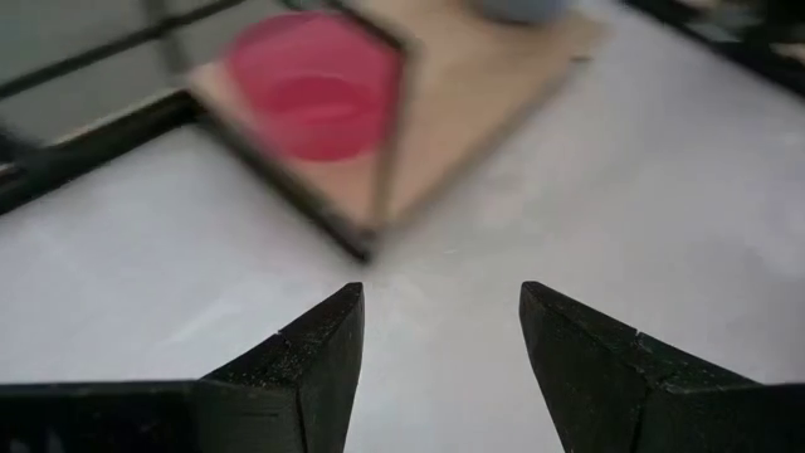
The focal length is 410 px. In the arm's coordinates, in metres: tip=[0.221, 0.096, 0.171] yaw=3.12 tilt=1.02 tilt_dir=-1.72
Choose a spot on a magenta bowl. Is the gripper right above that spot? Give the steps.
Magenta bowl: at (315, 87)
Going straight down, the gripper lands at: (369, 431)
Error right in the image ≈ -0.063 m
Error up in the image ≈ 0.232 m
Image right, in the arm's axes = (cos(yaw), sin(yaw)) = (cos(3.12), sin(3.12)) = (-1.000, 0.022)
Image up, in the arm's axes = (-sin(yaw), cos(yaw)) = (-0.022, -1.000)
Move = error right * image right + error up * image up = -0.063 * (-1.000, 0.022) + 0.232 * (-0.022, -1.000) = (0.058, -0.233) m
New position = tip + move = (0.221, 0.096) + (0.058, -0.233) = (0.279, -0.137) m
Distance to move = sqrt(0.058^2 + (-0.233)^2) = 0.240 m
Lined up (within 0.02 m)? 0.240 >= 0.02, so no
